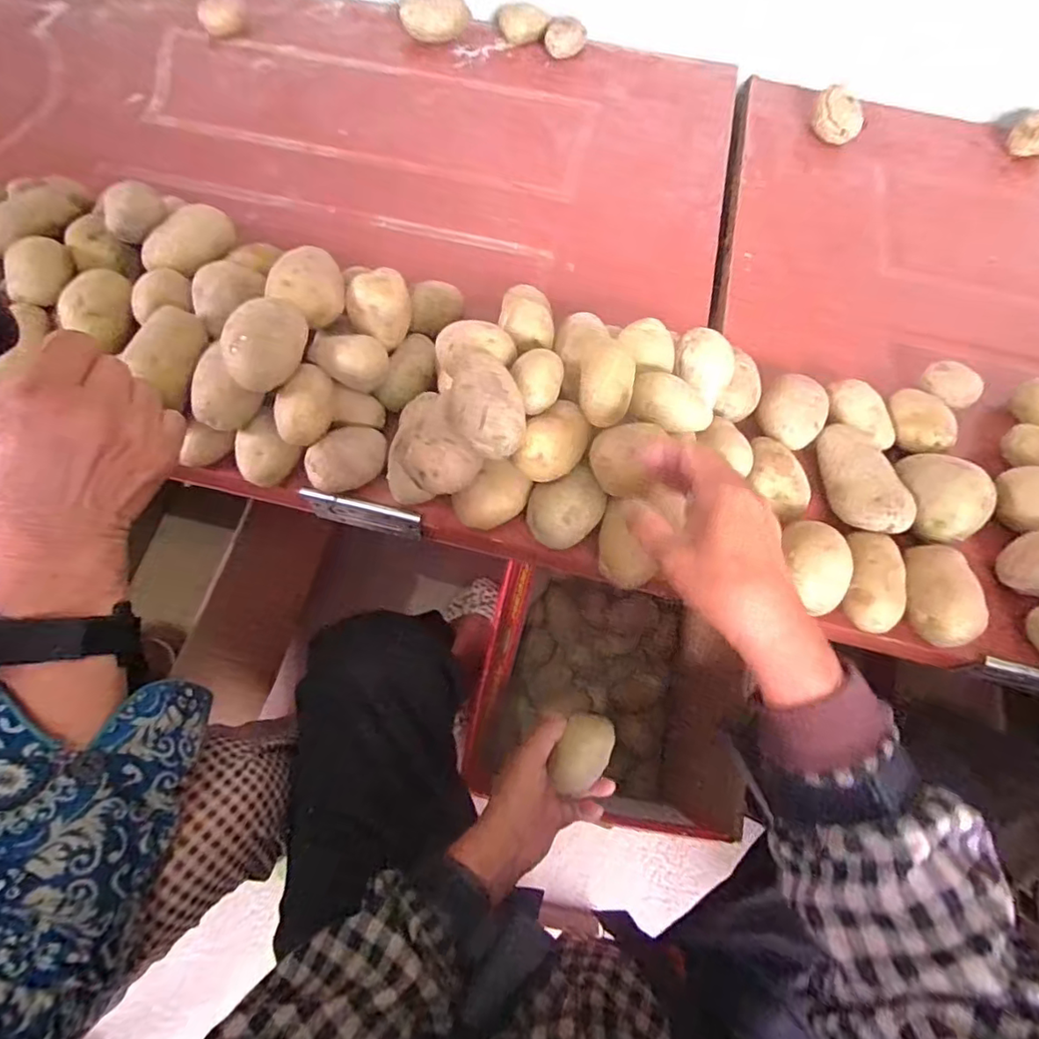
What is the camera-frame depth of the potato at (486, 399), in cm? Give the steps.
Edges: (469, 351), (505, 459)
Actual span across the view ≈ 8.0 cm
Apparent span = √((505 - 469)² + (459 - 351)²) = 114 px
Focal length ≈ 560 px
Distance from the camera = focal length × actual span / apparent span = 560 × 8.0 / 114 = 39.3 cm
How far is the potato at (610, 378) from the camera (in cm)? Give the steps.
Edges: (611, 338), (601, 428)
Actual span across the view ≈ 6.7 cm
Apparent span = √((611 - 601)² + (428 - 338)²) = 91 px
Distance from the camera = focal length × actual span / apparent span = 560 × 6.7 / 91 = 41.2 cm
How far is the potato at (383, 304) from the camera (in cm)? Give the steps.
Edges: (388, 268), (388, 351)
Actual span across the view ≈ 7.3 cm
Apparent span = 351 - 268 = 83 px
Distance from the camera = focal length × actual span / apparent span = 560 × 7.3 / 83 = 49.3 cm
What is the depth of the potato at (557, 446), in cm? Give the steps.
Edges: (517, 467), (586, 420)
Actual span across the view ≈ 6.3 cm
Apparent span = √((586 - 517)² + (467 - 420)²) = 83 px
Distance from the camera = focal length × actual span / apparent span = 560 × 6.3 / 83 = 42.5 cm
